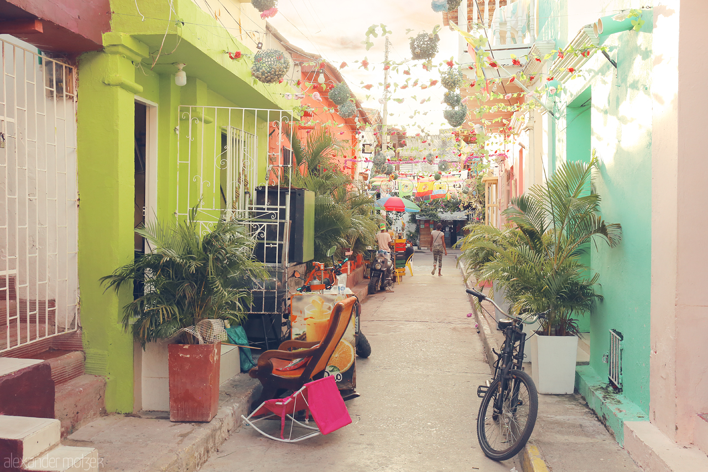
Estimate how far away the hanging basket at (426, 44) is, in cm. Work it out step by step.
Edge pixels: (410, 39), (439, 39)
True span ~ 31.5 cm
Apparent span = 439 - 410 = 29 px
Focal length ~ 520 px
Distance = focal length * true span / apparent span = 520 * 31.5 / 29 = 564.8 cm
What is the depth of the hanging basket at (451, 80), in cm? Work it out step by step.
Edge pixels: (451, 67), (451, 91)
True span ~ 29.7 cm
Apparent span = 91 - 67 = 24 px
Distance = focal length * true span / apparent span = 520 * 29.7 / 24 = 643.5 cm
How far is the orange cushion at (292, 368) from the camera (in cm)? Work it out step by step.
Edge pixels: (271, 359), (310, 358)
True span ~ 34.3 cm
Apparent span = sqrt((310 - 271)**2 + (359 - 358)**2) = 39 px
Distance = focal length * true span / apparent span = 520 * 34.3 / 39 = 457.3 cm
